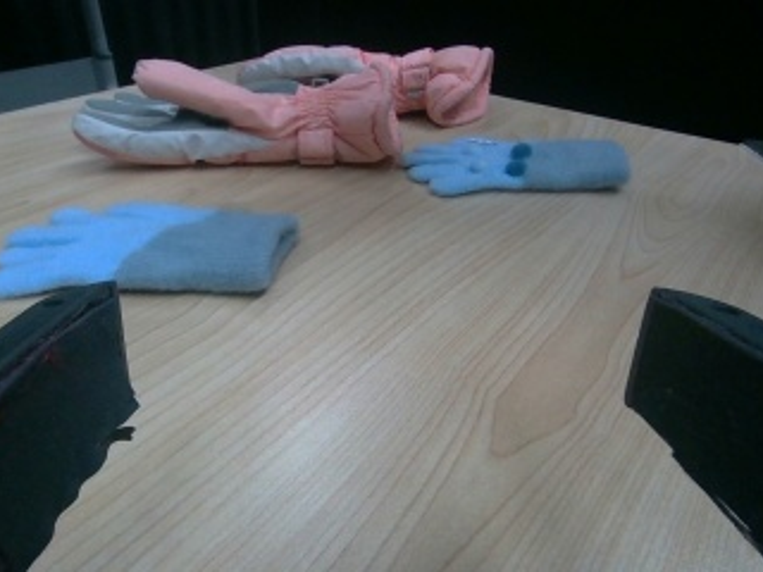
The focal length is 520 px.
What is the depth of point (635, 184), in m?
0.321
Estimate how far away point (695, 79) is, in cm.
45.7
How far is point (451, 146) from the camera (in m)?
0.350
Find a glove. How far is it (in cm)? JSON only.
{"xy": [156, 246], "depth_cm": 23.2}
